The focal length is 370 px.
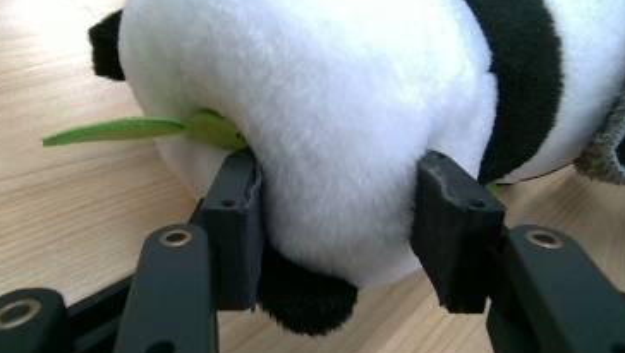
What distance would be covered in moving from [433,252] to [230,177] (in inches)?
1.86

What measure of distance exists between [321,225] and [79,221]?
0.364ft

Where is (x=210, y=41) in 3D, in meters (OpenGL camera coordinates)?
(-0.023, 0.031, -0.083)

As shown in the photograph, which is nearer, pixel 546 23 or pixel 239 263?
pixel 239 263

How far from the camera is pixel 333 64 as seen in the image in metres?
0.079

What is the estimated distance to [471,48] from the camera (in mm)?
97

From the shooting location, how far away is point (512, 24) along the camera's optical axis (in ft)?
0.351

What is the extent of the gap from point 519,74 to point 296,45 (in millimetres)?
68

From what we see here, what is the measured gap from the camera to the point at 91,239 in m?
0.142

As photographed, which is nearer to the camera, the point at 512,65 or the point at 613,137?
the point at 512,65

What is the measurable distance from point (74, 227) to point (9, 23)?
0.133 m

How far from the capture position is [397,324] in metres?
0.163

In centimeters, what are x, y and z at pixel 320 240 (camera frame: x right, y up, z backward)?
(0.2, -1.5, -8.9)

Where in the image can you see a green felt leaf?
(139,127)

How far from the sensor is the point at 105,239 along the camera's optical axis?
144 millimetres

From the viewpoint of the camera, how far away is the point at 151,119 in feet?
0.339

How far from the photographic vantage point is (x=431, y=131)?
90mm

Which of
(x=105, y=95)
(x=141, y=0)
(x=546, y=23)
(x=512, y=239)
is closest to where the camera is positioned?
(x=512, y=239)
